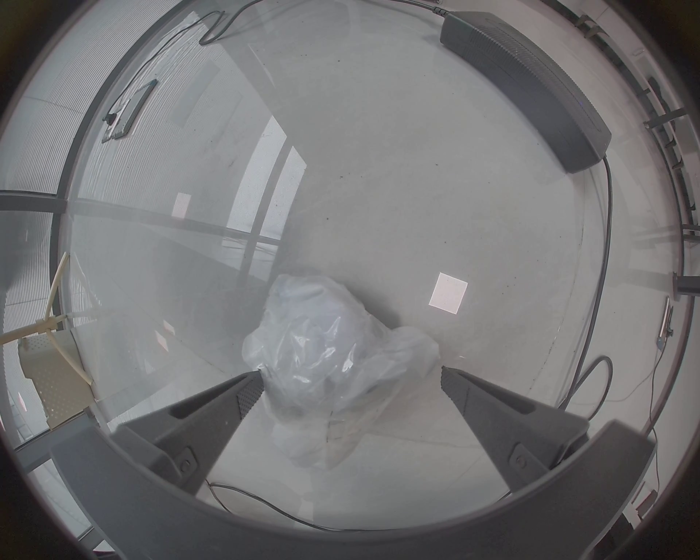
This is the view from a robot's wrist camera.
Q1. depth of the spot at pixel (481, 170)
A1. Estimated at 119 millimeters.

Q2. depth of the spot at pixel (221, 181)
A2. Estimated at 141 millimeters.

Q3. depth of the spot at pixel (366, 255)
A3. Estimated at 134 millimeters.

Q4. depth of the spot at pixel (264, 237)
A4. Estimated at 141 millimeters.

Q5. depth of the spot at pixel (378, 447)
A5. Estimated at 148 millimeters.

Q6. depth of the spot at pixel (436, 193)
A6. Estimated at 125 millimeters.

